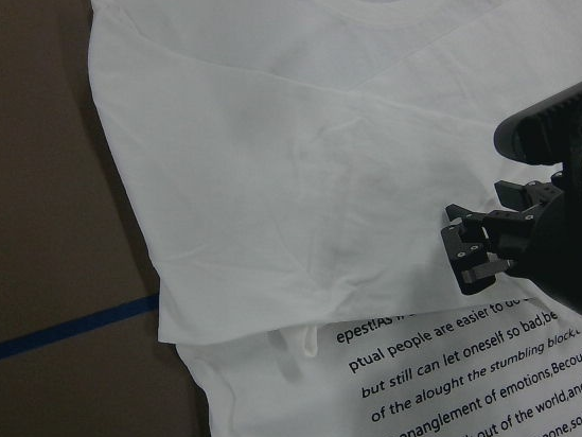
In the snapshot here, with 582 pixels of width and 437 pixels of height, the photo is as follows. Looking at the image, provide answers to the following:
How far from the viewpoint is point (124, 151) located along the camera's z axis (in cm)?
35.4

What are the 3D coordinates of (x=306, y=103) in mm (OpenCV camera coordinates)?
(13, -93, 399)

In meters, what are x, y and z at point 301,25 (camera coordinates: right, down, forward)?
(0.009, -0.162, 0.415)

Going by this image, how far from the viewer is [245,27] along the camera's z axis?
0.401 metres

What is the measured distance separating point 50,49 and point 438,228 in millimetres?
325

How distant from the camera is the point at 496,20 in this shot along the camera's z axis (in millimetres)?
474

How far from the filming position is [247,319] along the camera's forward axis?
0.339m

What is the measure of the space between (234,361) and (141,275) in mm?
87

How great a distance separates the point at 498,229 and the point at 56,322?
0.296 metres

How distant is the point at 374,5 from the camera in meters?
0.441

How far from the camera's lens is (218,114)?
37.7 cm

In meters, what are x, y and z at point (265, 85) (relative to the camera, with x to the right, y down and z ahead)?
(-0.020, -0.106, 0.393)

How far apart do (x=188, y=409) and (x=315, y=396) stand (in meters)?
0.088

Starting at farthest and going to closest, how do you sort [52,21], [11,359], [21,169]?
[52,21]
[21,169]
[11,359]

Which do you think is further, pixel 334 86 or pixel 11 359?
pixel 334 86

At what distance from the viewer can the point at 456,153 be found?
426mm

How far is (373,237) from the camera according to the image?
0.386 metres

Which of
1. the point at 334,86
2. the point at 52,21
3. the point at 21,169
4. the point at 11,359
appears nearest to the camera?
the point at 11,359

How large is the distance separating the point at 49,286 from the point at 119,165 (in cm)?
9.3

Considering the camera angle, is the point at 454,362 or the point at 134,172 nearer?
the point at 134,172

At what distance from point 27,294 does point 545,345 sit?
1.300 ft

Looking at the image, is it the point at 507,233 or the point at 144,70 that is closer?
the point at 507,233

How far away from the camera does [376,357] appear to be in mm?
367
